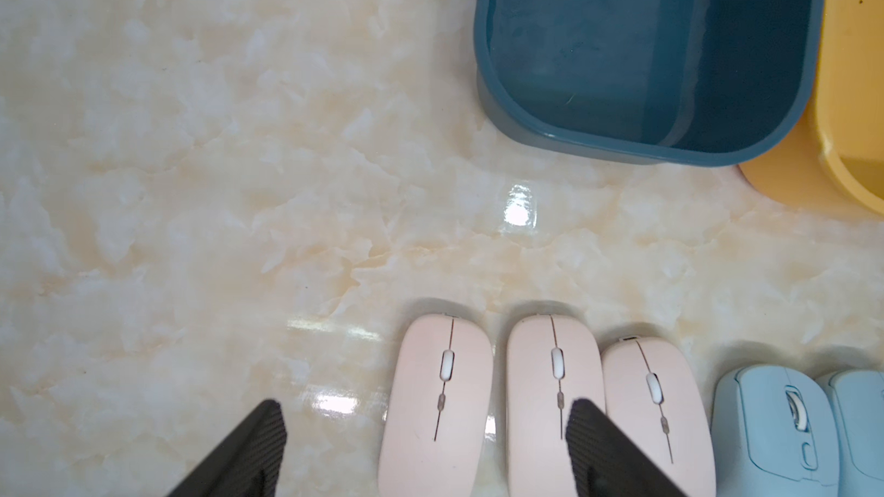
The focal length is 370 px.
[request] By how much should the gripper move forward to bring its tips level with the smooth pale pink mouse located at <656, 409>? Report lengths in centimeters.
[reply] 7.9
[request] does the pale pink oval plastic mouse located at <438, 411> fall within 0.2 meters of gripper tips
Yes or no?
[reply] yes
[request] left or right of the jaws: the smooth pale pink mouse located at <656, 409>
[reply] right
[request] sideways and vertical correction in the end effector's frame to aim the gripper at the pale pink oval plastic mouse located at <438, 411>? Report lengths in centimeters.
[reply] right 0.5, then down 9.6
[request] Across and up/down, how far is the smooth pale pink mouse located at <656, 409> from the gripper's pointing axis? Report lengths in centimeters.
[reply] right 13.1, then down 10.1
